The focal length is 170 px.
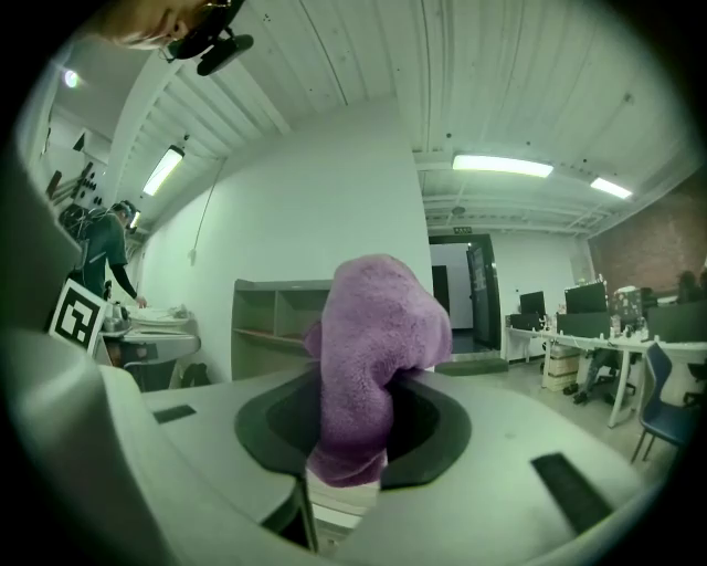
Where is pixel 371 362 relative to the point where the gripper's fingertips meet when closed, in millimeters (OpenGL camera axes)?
(16, 10, 26)

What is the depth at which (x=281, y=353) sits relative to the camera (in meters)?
0.786

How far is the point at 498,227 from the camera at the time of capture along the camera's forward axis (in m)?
2.698

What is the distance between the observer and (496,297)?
2765 millimetres

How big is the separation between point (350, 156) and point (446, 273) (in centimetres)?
369.0

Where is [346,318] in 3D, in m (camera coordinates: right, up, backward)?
(-0.004, -0.024, -0.095)

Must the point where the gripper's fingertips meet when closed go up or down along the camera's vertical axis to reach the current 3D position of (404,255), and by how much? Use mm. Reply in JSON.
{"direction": "up", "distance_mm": 153}

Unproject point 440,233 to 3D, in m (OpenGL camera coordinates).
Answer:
(1.737, 0.898, -3.067)

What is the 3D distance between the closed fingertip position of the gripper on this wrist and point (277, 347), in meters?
0.855

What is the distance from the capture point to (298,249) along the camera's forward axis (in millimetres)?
879

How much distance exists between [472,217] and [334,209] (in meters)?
3.300

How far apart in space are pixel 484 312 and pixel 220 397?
4289 millimetres

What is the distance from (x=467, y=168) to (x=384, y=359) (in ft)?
6.352

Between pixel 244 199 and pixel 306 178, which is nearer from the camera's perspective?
pixel 306 178

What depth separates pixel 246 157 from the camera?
1333 mm

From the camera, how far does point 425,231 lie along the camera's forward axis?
710 millimetres

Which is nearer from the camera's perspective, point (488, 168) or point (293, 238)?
point (293, 238)

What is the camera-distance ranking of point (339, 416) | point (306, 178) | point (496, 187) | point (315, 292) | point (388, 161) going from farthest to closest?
point (496, 187) → point (306, 178) → point (388, 161) → point (315, 292) → point (339, 416)

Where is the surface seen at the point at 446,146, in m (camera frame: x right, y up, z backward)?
(1.057, 1.502, -1.447)

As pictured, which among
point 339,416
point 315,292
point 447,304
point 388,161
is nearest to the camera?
point 339,416

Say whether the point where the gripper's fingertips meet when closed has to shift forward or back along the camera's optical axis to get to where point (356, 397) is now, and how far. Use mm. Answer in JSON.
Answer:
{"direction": "back", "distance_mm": 30}

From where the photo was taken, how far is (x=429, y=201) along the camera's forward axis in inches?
90.99

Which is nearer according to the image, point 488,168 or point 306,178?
point 306,178

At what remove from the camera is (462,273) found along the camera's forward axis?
3646 millimetres

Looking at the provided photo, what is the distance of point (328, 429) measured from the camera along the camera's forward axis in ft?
0.259

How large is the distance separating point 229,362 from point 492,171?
3403 millimetres

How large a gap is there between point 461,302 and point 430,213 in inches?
90.10
